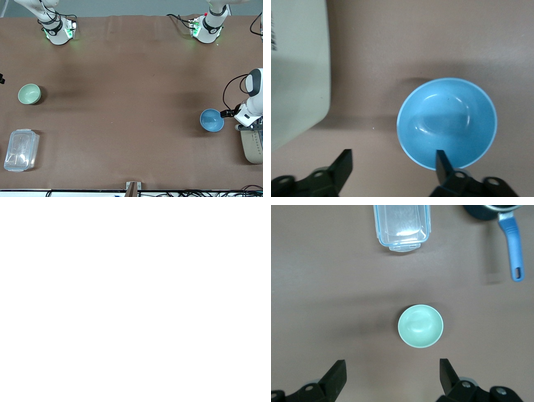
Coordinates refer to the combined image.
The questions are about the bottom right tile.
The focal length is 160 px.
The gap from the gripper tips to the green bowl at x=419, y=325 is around 35.3 cm.
